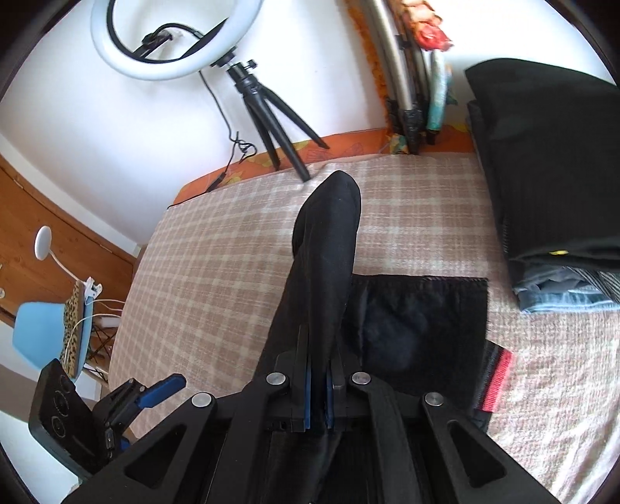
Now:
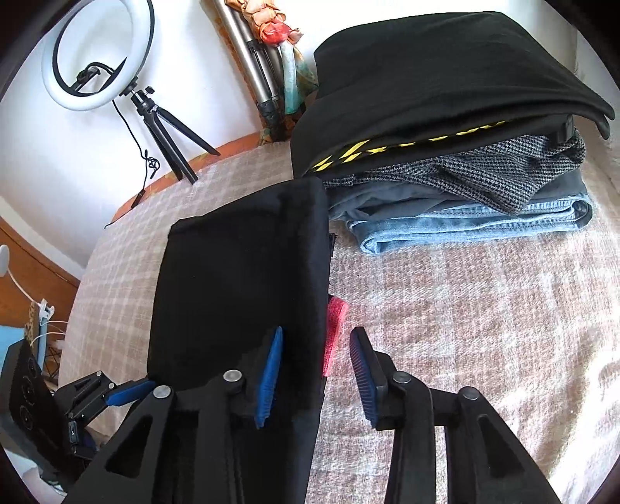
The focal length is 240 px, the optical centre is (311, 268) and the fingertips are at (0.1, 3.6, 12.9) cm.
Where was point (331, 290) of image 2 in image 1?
[495, 342]
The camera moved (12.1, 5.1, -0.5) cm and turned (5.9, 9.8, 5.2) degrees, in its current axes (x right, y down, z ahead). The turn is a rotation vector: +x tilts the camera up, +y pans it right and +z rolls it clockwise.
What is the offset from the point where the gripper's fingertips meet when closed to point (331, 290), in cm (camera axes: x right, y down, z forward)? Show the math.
In image 1: (495, 342)
Lens distortion: too large to triangulate
Estimated depth ≈ 17.6 cm
Right of the camera = (x - centre x) × depth / focal length = (331 - 311) × 17.6 / 240 = 1.5 cm
Down from the camera = (y - centre y) × depth / focal length = (290 - 268) × 17.6 / 240 = 1.6 cm
Offset = (right, down, depth) - fingertips = (1.5, 1.6, 17.6) - (0.1, 3.6, 12.9) = (1.4, -2.0, 4.7) cm
Between the fingers? no
